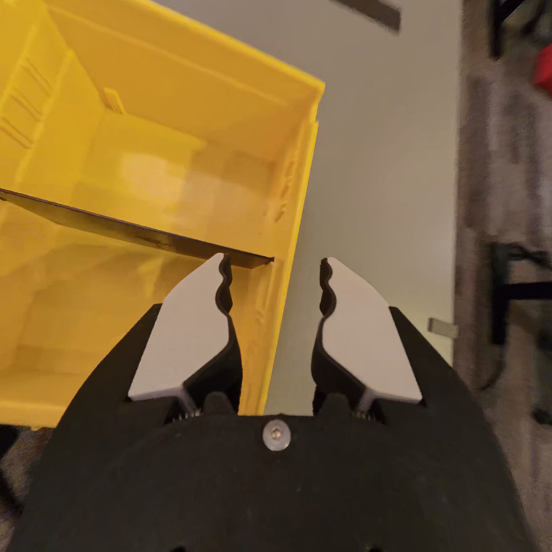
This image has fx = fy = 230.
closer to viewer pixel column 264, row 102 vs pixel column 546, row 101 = pixel column 264, row 102
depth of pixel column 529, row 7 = 165.8 centimetres
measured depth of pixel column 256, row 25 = 29.6 centimetres
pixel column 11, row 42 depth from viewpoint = 14.8 centimetres
